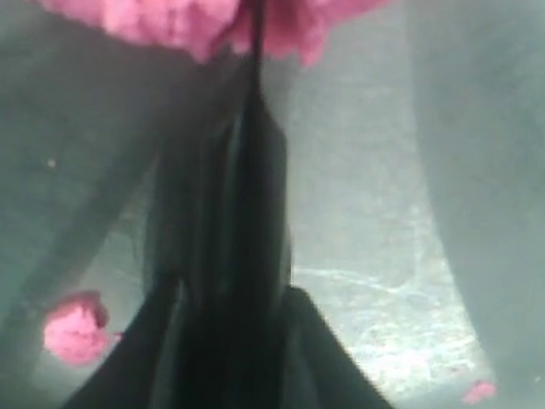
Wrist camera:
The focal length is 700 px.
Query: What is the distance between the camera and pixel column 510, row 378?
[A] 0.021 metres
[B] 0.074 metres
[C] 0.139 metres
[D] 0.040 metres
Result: C
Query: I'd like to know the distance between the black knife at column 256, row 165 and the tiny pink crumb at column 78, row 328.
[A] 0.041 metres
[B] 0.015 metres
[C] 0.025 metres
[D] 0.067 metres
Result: A
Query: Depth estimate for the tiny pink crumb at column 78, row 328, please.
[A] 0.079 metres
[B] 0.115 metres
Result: B
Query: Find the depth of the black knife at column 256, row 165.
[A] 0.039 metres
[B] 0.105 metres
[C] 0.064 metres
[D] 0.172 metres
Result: B
